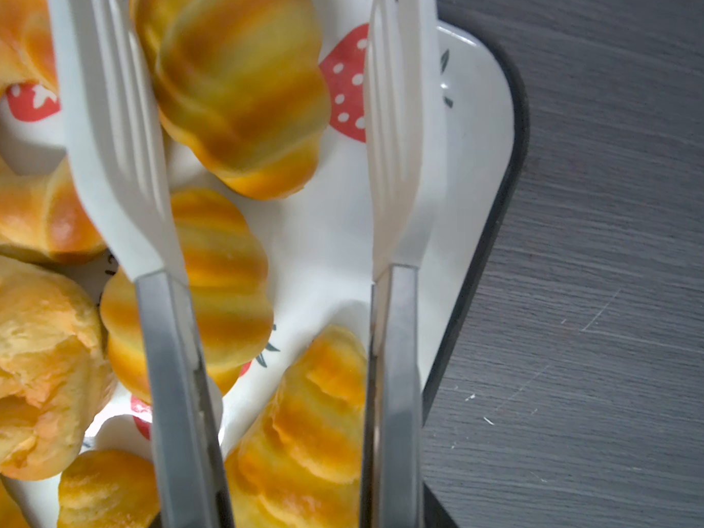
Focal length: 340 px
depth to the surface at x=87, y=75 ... 2.4 in.
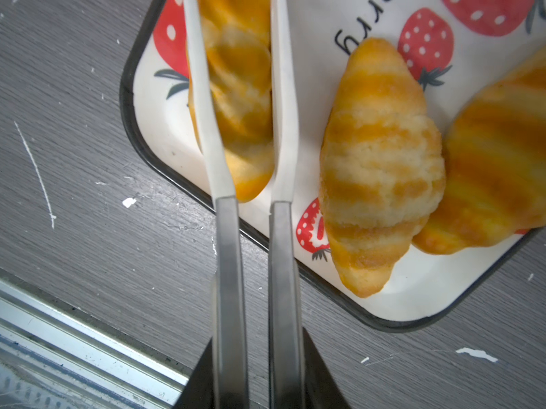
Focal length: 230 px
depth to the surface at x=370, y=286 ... 5.7 in.
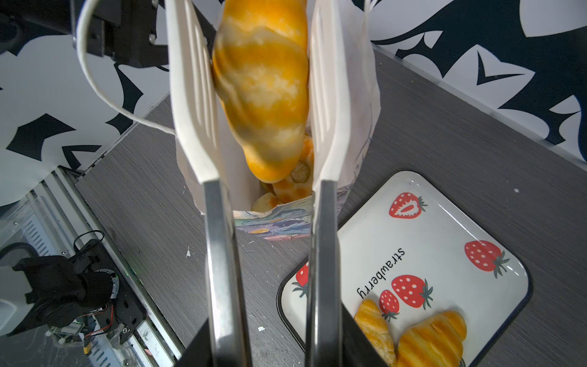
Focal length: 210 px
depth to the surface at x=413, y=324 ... 13.2 in.
